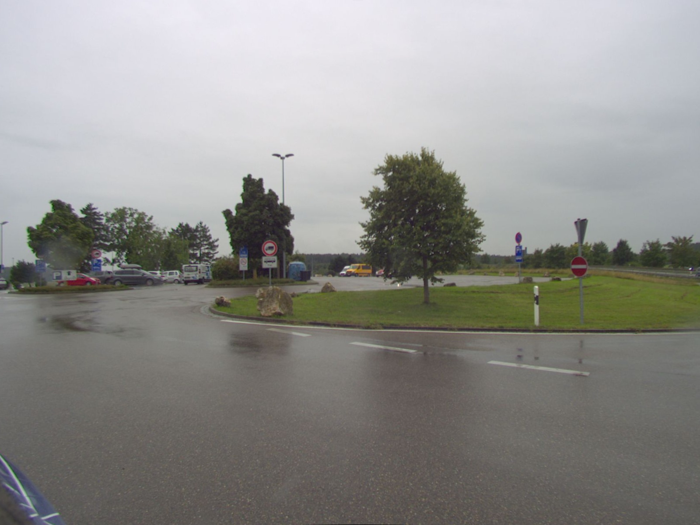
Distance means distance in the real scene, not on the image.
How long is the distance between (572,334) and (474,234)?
480 cm

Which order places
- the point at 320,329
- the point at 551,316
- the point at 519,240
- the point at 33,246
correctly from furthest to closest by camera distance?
1. the point at 33,246
2. the point at 519,240
3. the point at 551,316
4. the point at 320,329

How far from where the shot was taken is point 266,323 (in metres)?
12.4

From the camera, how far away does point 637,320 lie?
13.7 meters

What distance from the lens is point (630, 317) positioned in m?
14.3

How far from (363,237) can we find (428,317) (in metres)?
3.67

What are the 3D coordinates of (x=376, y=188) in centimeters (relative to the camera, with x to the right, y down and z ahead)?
(99, -261, 1586)

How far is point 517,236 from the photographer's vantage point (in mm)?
23539

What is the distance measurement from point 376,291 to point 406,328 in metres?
8.71

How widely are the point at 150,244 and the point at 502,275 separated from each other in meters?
60.1

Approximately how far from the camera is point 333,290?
2079 cm

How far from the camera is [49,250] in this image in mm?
31338

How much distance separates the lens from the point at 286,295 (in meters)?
13.2

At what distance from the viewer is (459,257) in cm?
1622

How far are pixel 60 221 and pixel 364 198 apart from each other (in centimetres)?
2625

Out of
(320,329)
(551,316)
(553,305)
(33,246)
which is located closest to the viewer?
(320,329)

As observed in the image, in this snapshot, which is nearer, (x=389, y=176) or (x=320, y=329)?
(x=320, y=329)

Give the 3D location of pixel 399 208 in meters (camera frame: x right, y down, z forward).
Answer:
(1.74, -1.87, 15.29)

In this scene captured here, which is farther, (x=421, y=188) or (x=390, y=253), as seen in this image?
(x=390, y=253)

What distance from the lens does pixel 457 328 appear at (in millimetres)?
11156

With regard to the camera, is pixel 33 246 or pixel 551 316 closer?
pixel 551 316

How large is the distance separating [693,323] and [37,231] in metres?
37.6

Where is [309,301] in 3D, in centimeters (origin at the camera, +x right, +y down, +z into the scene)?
(-168, 157, 1806)
